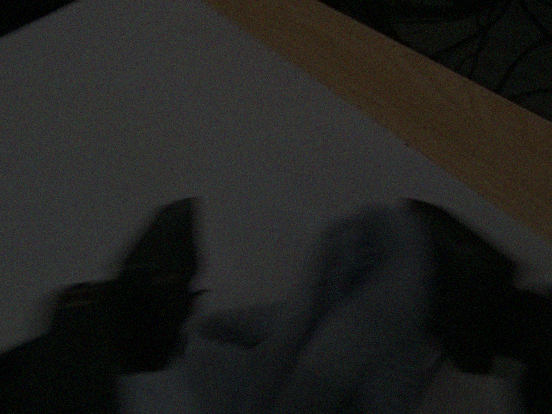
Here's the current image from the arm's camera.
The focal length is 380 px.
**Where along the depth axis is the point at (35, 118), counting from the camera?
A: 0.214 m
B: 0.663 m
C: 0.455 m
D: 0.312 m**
D

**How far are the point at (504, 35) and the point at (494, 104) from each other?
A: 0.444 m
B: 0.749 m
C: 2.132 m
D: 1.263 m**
D

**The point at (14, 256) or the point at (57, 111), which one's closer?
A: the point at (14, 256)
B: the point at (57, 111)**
A

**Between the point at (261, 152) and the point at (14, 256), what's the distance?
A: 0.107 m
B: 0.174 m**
B

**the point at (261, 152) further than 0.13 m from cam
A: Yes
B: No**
A

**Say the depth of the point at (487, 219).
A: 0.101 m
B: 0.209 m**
B

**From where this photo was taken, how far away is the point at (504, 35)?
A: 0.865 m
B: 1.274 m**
B

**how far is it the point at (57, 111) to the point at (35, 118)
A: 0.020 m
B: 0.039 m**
A

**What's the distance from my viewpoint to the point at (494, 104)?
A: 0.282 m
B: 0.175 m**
A

